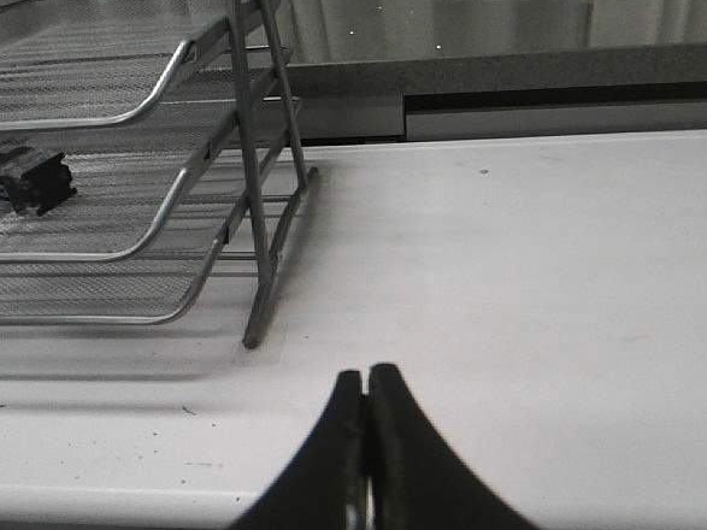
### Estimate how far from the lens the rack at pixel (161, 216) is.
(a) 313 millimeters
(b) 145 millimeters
a

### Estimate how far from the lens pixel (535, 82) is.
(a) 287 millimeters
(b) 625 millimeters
b

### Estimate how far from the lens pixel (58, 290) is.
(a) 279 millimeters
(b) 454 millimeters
b

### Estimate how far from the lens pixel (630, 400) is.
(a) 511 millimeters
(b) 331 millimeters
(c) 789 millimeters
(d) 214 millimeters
b

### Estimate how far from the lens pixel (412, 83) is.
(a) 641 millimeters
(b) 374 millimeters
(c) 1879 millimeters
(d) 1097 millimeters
a

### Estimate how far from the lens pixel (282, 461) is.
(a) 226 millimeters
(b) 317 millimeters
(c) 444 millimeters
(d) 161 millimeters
b

